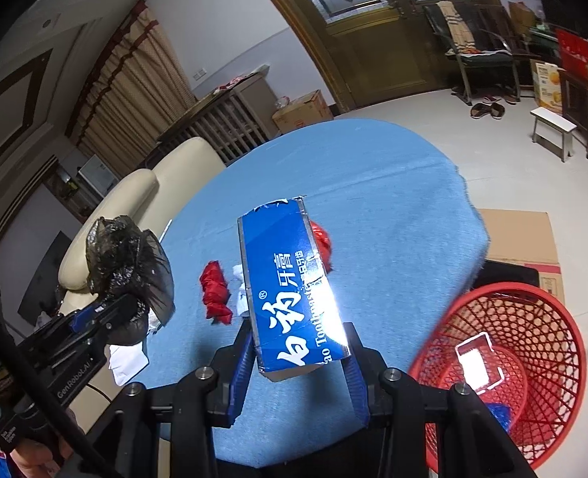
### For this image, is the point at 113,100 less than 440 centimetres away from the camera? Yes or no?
yes

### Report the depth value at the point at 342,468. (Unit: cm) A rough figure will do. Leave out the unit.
17

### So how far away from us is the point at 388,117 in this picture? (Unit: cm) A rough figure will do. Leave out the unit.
189

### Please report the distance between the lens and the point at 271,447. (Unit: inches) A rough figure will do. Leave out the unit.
7

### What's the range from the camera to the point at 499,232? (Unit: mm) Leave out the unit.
364

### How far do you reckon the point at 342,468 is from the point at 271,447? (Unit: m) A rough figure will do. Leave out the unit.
0.08

